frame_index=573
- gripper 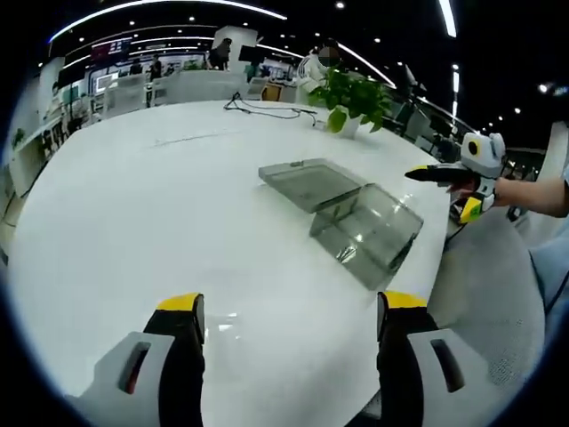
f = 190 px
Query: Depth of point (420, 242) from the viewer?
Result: approx. 296 millimeters
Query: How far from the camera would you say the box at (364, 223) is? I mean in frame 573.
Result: approx. 296 millimeters
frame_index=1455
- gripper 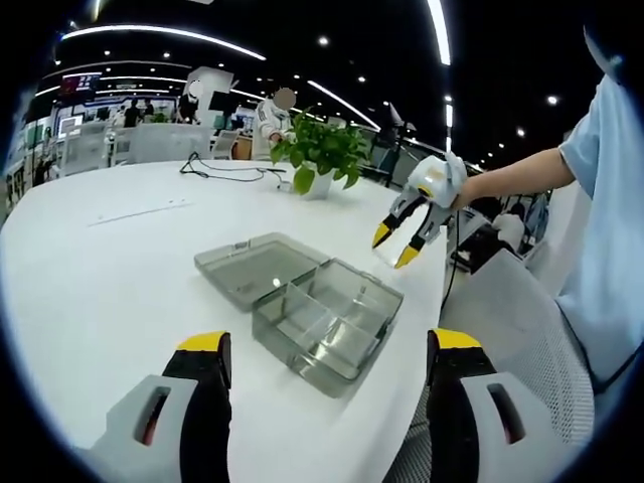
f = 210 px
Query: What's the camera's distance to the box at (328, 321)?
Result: approx. 263 millimeters
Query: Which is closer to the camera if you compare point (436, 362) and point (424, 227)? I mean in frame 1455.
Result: point (436, 362)
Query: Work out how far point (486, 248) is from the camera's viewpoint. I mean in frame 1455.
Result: approx. 2207 millimeters
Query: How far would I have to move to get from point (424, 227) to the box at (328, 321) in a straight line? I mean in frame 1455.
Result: approx. 213 millimeters
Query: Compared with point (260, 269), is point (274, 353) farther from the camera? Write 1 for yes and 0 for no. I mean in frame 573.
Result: 0
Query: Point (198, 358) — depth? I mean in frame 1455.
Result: approx. 70 millimeters
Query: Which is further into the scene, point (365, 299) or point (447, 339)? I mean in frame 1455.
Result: point (365, 299)
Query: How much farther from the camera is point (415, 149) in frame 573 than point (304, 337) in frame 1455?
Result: 1037 millimeters
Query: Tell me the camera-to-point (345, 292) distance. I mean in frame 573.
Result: approx. 191 millimeters
